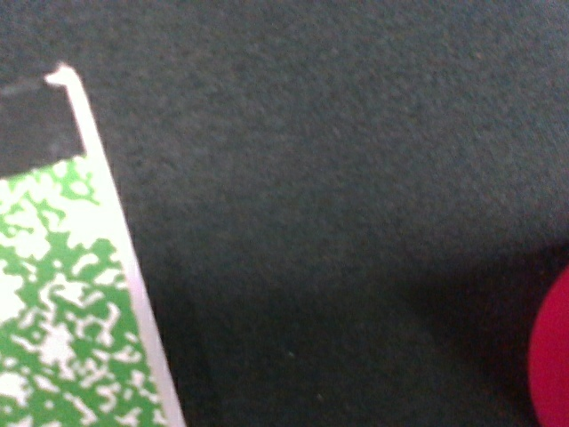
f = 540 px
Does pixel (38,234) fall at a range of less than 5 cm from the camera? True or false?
False
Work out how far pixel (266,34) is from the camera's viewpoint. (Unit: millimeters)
About 112 mm
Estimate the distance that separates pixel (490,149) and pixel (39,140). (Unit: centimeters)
About 8.9 cm
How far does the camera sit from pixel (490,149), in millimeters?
About 111 mm
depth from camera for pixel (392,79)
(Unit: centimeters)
About 11.1 cm
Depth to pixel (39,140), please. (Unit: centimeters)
About 10.4 cm
